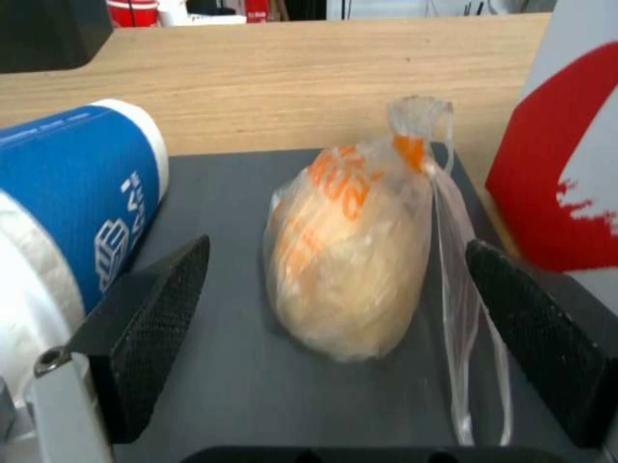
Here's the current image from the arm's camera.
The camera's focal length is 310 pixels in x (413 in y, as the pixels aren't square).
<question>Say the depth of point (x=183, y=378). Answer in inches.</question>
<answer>5.9 in.</answer>
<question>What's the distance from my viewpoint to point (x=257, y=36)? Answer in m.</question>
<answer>0.406 m.</answer>
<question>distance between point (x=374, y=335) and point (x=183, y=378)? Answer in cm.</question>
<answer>9.1 cm.</answer>
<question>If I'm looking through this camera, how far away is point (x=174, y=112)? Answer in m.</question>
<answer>0.294 m.</answer>
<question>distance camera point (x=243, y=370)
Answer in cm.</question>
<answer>15.1 cm.</answer>
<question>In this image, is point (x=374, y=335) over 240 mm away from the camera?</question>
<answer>No.</answer>
